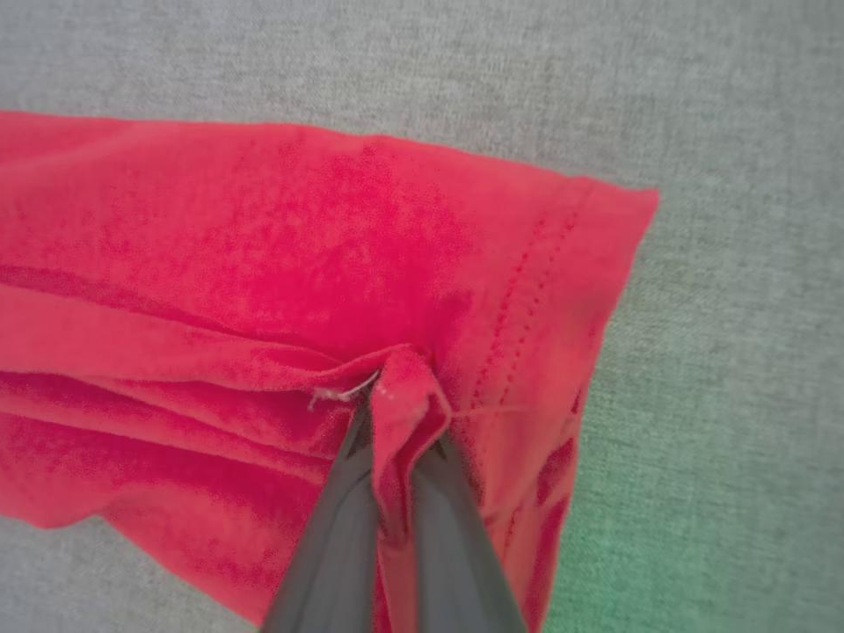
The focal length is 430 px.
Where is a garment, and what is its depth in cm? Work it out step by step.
Pixel: (268, 265)
Edge pixels: (213, 597), (244, 124)
Apparent span = sqrt((244 - 213)**2 + (597 - 124)**2) = 474 px
Real span ~ 11.8 cm
Depth = focal length * real span / apparent span = 430 * 11.8 / 474 = 10.7 cm
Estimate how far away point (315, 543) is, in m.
0.06
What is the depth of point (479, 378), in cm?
9.1
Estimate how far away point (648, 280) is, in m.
0.10
